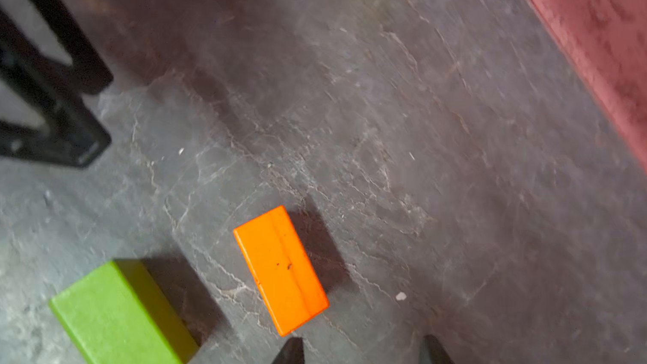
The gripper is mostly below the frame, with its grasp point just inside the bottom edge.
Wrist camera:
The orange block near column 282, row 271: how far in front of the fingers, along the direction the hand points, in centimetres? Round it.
Around 6 cm to go.
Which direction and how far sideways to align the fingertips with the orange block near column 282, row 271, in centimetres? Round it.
From here, 4 cm left.
